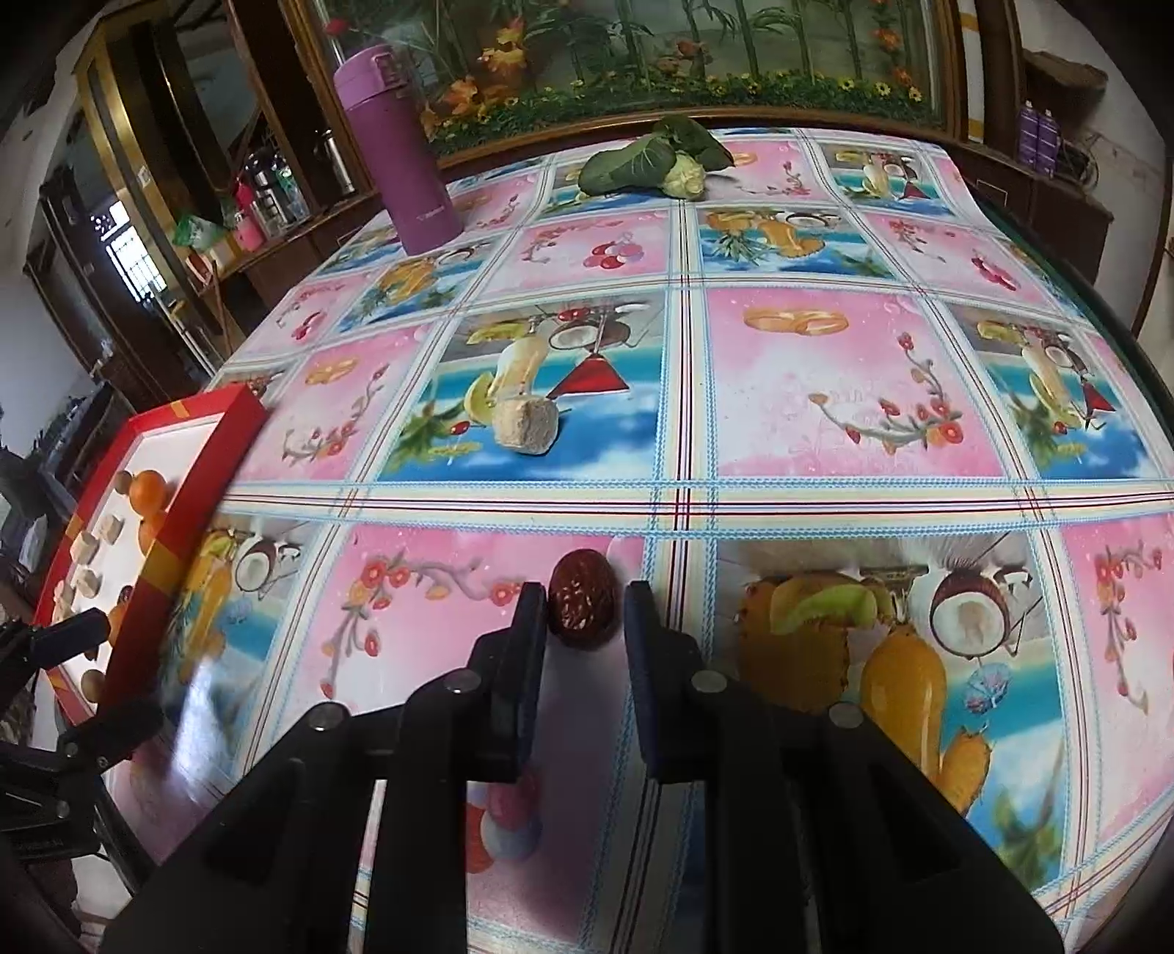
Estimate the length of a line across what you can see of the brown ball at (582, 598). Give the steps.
True span ~ 2.9 cm
Opposite edges: (582, 549), (582, 648)
Apparent span = 648 - 549 = 99 px
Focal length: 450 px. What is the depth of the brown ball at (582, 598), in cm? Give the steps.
Depth = focal length * true span / apparent span = 450 * 2.9 / 99 = 13.2 cm
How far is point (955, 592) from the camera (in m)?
0.10
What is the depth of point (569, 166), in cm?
41.3
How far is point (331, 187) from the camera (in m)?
1.17
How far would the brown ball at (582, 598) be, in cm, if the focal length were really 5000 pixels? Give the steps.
Depth = focal length * true span / apparent span = 5000 * 2.9 / 99 = 146.5 cm
